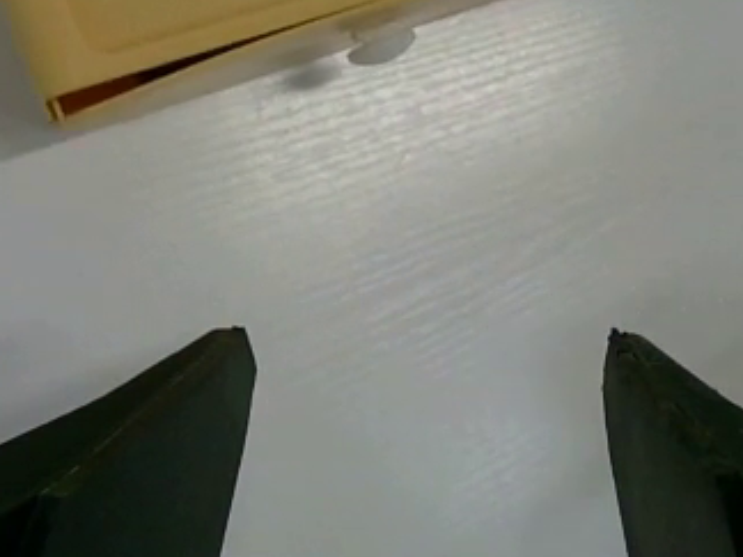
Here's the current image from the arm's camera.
how far r the fingers from the white knob @ (377, 46)
(Unit: centimeters)
Answer:
13.9
